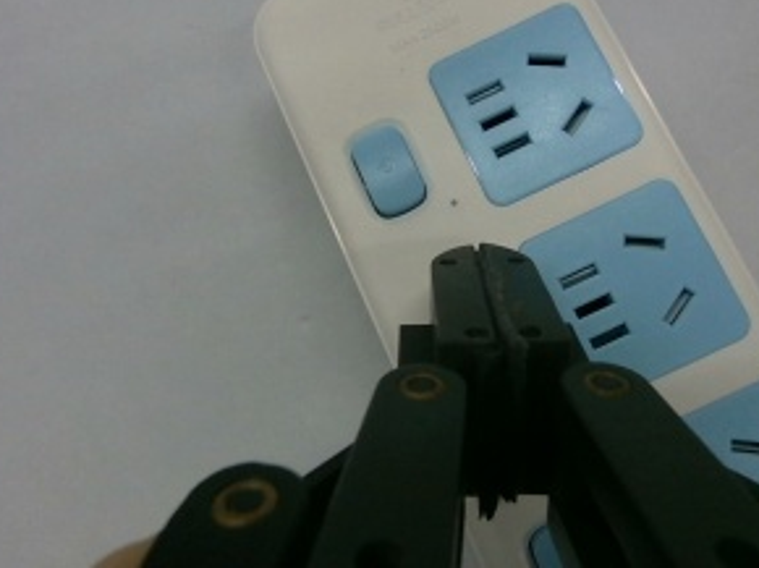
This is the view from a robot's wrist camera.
teleop here, will the blue switch button at x=386, y=174 fit between the pads at 2.3 cm open?
1) No
2) Yes
Answer: 2) Yes
Tell me the distance between the strip at x=493, y=176 and the blue switch button at x=386, y=174.
1) 1 cm
2) 4 cm
3) 8 cm
4) 2 cm
Answer: 4) 2 cm
What distance is the strip at x=493, y=176 from the camera at?
1) 23 cm
2) 11 cm
3) 46 cm
Answer: 2) 11 cm
